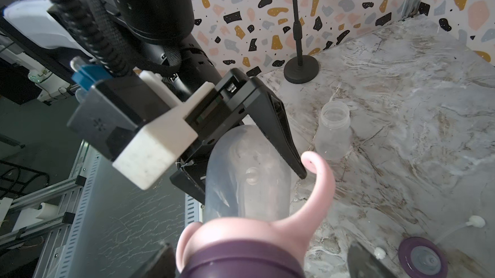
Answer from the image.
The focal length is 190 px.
In camera coordinates, the bottle at (332, 137) has a depth of 15in.
Horizontally, the bottle at (332, 137) is offset from the gripper to the right.
